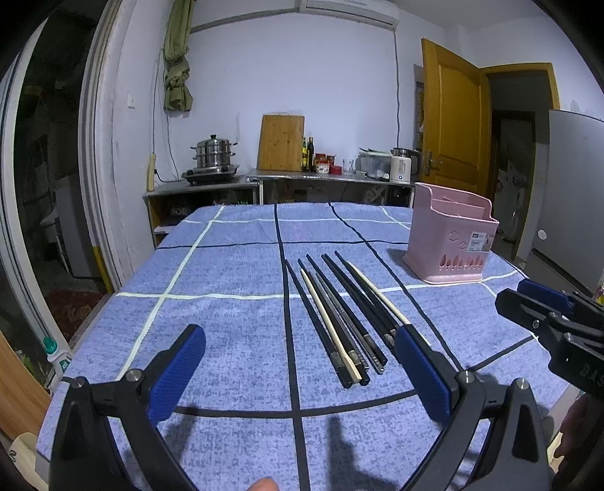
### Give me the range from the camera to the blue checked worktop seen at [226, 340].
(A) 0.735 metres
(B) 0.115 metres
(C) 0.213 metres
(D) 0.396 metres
C

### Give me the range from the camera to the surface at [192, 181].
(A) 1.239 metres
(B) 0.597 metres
A

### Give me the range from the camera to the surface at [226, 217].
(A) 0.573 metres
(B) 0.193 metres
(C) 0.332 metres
A

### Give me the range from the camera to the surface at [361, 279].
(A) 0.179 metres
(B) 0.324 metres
B

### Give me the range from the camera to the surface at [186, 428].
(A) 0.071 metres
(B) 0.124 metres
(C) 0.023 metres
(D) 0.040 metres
B

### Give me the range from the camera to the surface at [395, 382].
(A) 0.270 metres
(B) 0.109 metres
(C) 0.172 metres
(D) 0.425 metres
C

